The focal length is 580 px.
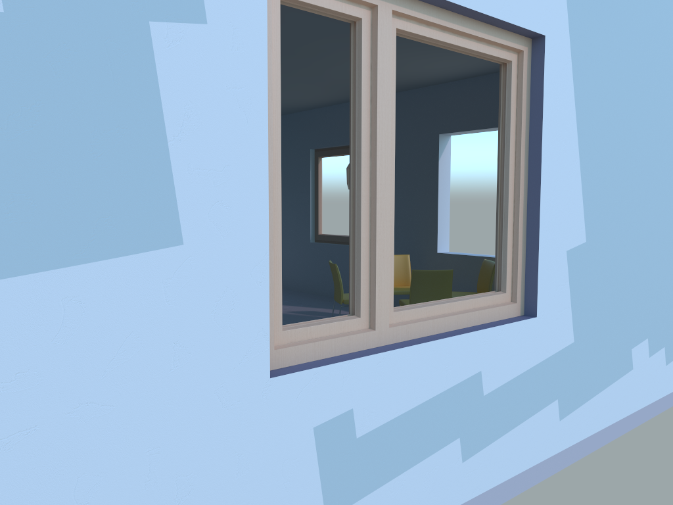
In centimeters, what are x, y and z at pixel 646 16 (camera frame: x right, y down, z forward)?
(172, -131, 323)

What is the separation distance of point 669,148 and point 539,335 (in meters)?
1.72

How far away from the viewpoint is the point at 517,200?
8.73ft

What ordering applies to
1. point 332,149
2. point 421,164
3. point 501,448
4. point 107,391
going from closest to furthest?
point 107,391
point 501,448
point 421,164
point 332,149

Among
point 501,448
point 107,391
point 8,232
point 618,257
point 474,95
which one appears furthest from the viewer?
point 474,95

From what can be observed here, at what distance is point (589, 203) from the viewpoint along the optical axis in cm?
294

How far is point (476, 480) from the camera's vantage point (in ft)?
8.07

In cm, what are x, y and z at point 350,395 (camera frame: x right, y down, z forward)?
(5, 48, 195)

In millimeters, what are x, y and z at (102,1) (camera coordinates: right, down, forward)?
(-546, -584, 1357)

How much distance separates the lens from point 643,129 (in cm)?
330

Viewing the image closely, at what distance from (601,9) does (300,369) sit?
2380mm

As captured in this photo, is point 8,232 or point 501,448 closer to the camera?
point 8,232

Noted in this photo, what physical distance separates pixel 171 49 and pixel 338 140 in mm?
6051

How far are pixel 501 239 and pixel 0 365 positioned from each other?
2.08 metres

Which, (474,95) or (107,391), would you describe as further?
(474,95)

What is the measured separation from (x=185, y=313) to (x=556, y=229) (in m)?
1.90

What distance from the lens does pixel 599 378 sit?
3.14 meters

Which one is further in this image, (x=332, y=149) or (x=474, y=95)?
(x=332, y=149)

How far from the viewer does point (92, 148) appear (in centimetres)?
136

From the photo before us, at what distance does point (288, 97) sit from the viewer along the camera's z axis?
6952 mm

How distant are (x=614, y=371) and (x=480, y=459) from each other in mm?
1247

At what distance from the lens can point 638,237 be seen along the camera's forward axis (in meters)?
3.35

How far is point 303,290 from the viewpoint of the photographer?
8.18m
